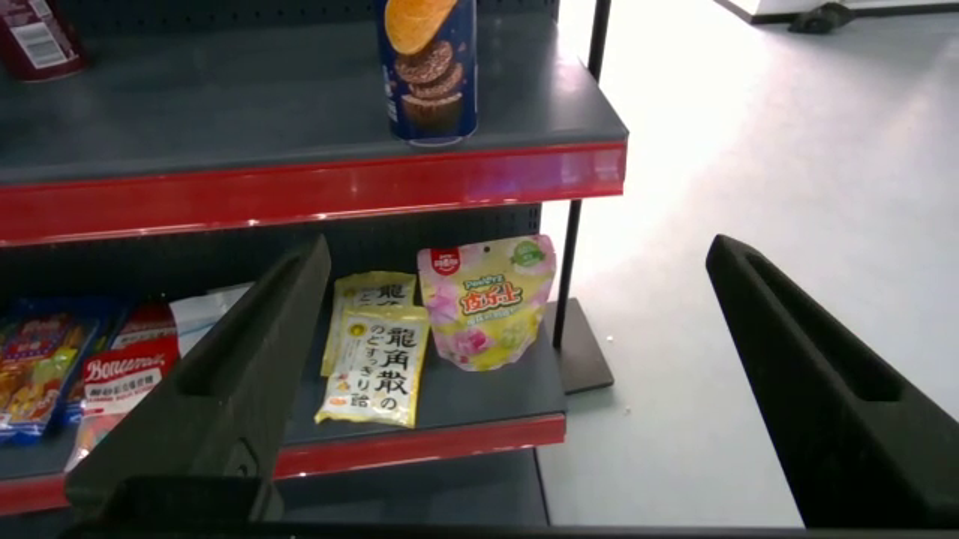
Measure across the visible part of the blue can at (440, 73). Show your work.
Physical size ≈ 6.2 cm
Edge pixels: (384, 73), (477, 73)
Size in the image = 477 - 384 = 93 px
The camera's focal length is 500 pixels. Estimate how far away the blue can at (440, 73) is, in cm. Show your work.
Depth = focal length * physical size / size in the image = 500 * 6.2 / 93 = 33.3 cm
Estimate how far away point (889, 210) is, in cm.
176.7
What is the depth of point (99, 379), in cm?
67.1
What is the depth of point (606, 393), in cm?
127.7
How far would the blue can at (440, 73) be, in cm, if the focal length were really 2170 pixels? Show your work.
Depth = focal length * physical size / size in the image = 2170 * 6.2 / 93 = 144.7 cm
